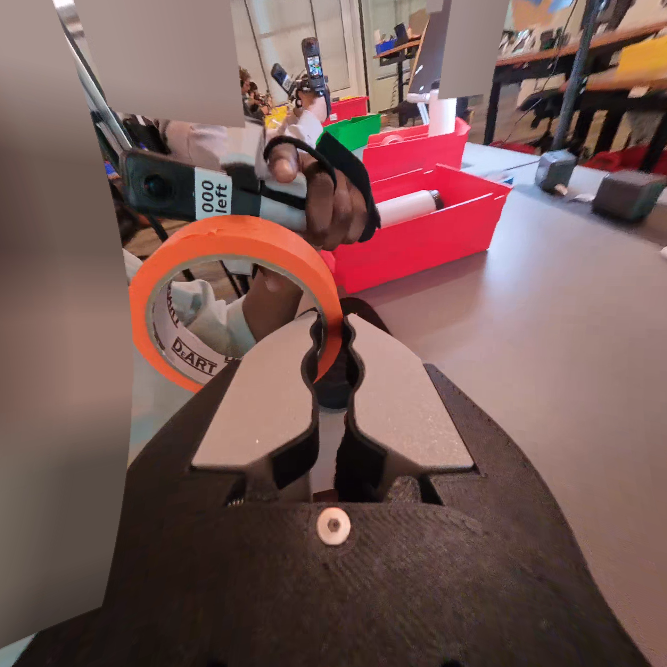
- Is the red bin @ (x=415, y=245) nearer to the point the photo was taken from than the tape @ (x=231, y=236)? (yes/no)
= no
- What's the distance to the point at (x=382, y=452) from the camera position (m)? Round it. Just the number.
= 0.07
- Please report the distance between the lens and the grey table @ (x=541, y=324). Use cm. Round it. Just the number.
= 35
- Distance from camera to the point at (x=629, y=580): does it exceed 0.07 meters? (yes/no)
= yes
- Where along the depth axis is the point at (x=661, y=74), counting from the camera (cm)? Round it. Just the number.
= 130
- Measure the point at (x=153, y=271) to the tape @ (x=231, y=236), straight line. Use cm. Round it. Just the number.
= 3
